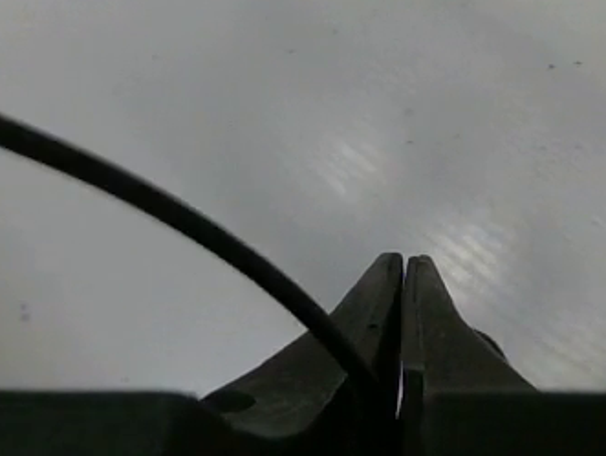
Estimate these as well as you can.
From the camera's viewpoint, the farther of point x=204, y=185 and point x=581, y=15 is point x=204, y=185.
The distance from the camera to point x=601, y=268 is 23.7 cm.
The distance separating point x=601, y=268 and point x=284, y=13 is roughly 18.1 cm.
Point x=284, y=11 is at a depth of 32.8 cm.
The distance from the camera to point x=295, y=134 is 30.5 cm.
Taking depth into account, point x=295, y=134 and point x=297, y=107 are 1.3 cm apart.
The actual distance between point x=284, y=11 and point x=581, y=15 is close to 13.3 cm.
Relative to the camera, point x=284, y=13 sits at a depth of 32.7 cm.
